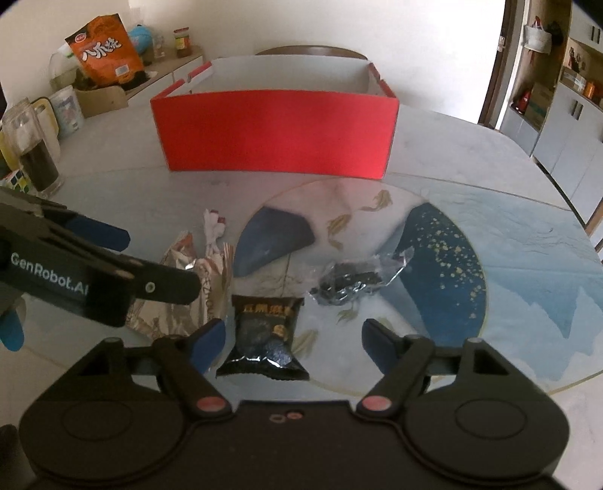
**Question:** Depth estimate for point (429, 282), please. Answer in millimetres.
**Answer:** Its depth is about 230mm.

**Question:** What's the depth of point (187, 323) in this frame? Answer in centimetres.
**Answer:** 18.0cm, roughly.

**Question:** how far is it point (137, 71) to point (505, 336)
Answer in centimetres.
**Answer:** Best guess: 92.2cm.

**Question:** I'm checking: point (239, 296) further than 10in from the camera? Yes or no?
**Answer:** No

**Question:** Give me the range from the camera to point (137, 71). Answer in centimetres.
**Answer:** 55.1cm.

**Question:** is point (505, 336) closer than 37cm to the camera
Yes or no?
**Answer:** Yes

